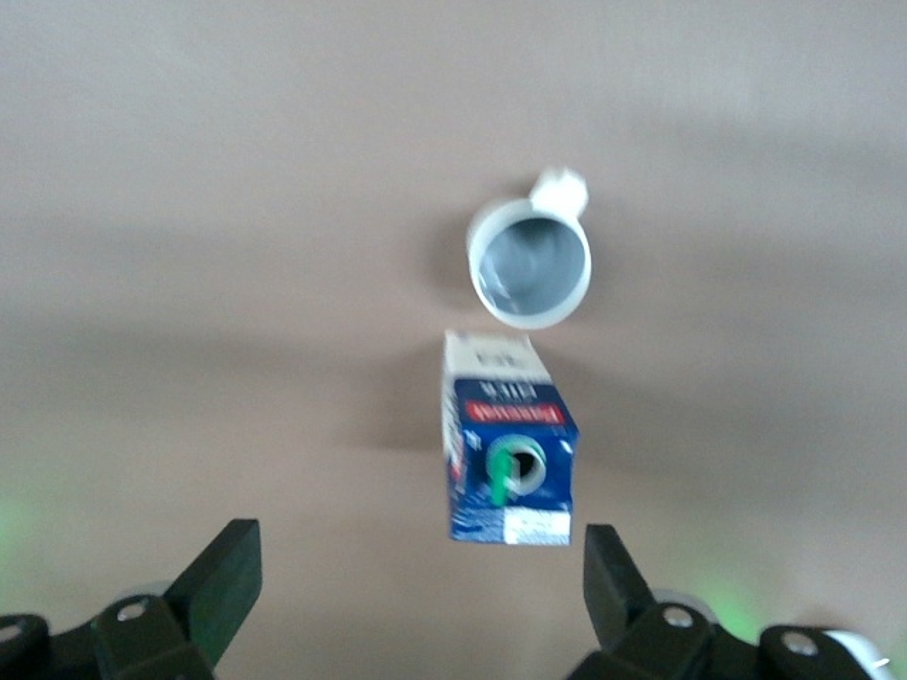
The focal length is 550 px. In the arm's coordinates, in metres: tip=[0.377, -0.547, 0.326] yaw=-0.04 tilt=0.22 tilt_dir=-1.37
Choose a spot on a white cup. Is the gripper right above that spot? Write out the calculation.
White cup: at (527, 247)
Spot straight below the gripper: (426, 306)
Offset right in the picture ≈ 0.089 m
Offset up in the picture ≈ 0.050 m
Picture right, in the arm's axes = (cos(yaw), sin(yaw)) = (cos(-0.04), sin(-0.04)) = (0.999, -0.040)
Picture up, in the arm's axes = (-sin(yaw), cos(yaw)) = (0.040, 0.999)
Move = offset right * picture right + offset up * picture up = 0.089 * (0.999, -0.040) + 0.050 * (0.040, 0.999) = (0.091, 0.046) m
Target = tip + move = (0.377, -0.547) + (0.091, 0.046) = (0.468, -0.501) m
Distance to move = sqrt(0.091^2 + 0.046^2) = 0.102 m
Lined up (within 0.02 m)? 0.102 >= 0.02, so no
